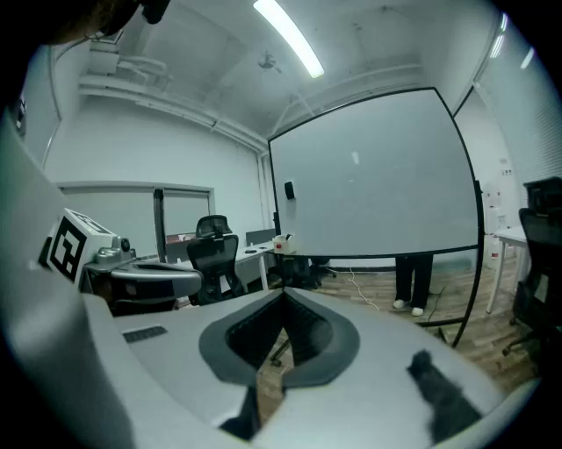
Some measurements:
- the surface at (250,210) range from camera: 102.6 inches
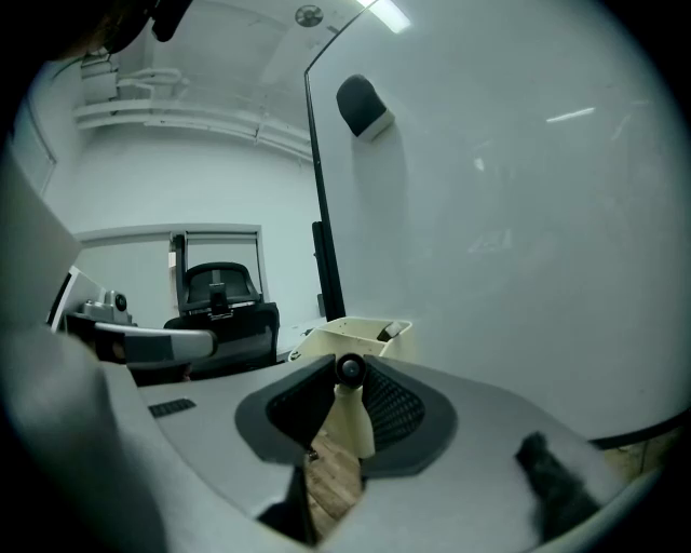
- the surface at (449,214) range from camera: 5.0 inches
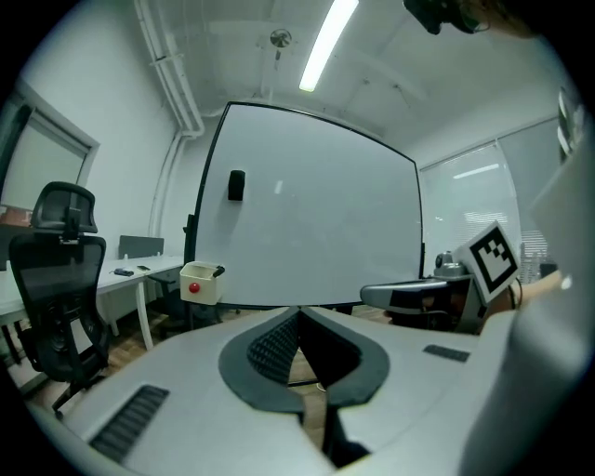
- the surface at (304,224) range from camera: 21.0 inches
